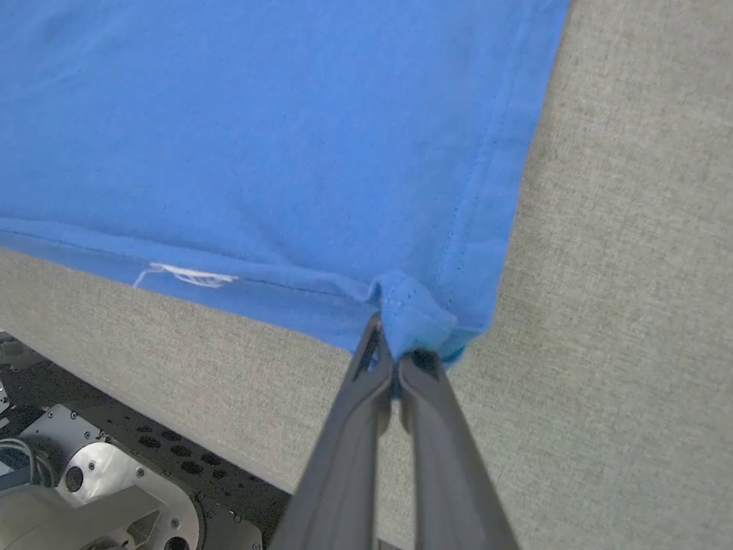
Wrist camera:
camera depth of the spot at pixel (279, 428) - 163mm
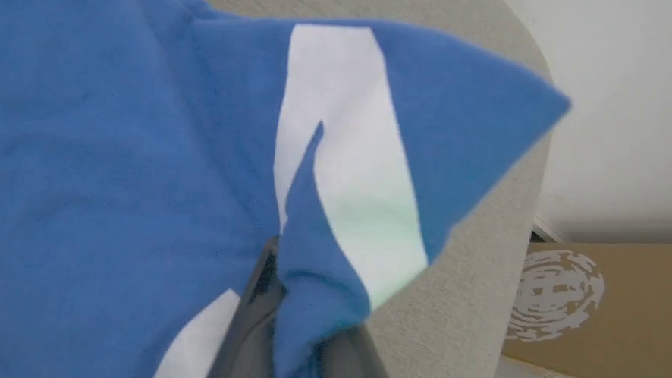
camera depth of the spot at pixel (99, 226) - 118mm
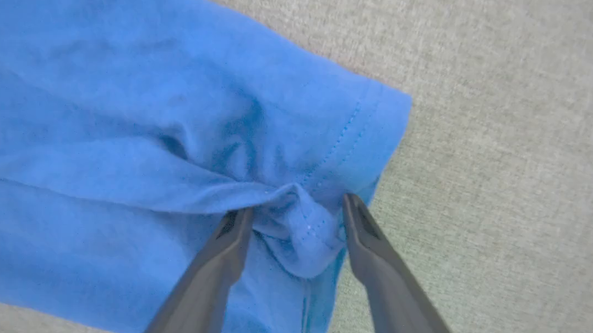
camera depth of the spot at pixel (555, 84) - 112mm
